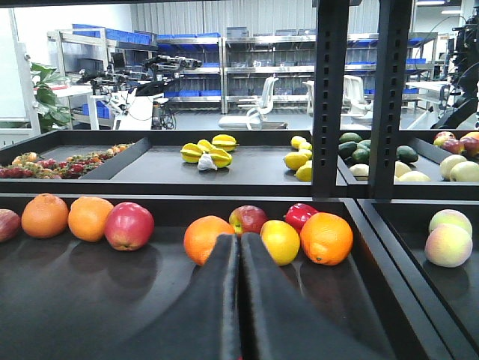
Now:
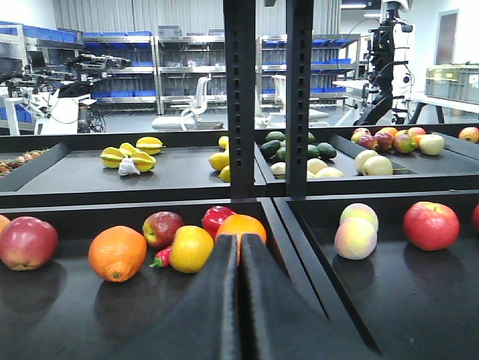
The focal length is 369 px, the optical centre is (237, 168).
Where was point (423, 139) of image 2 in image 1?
out of view
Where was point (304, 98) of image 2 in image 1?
[397, 98]
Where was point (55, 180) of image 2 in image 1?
[141, 171]
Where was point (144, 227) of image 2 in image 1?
[231, 219]
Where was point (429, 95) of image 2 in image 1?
out of view
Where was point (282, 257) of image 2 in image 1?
[374, 258]
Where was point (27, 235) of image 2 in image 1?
[129, 219]
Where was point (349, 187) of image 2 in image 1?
[438, 192]
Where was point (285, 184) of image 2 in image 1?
[368, 185]
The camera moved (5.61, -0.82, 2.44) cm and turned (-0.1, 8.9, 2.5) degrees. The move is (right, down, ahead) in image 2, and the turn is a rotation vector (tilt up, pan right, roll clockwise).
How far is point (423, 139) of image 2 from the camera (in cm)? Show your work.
In image 1: out of view, so can't triangulate
Depth by eye: about 138.5 cm
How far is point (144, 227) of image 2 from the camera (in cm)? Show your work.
In image 1: (231, 219)
Lens distortion: small
Without the rotation = (231, 219) rotated by (0.1, -8.9, -2.5) degrees = (175, 221)
Shift in x = 175 - 144 = 31 px
Pixels from centre = 175 - 237 = -62 px
Depth = (focal length * move right - pixels from centre * move ahead) / shift = (369 * 5.61 - (-62) * 2.44) / 31 = (2070.09 - (-151.28)) / 31 = 2221.37 / 31 = 71.7 cm
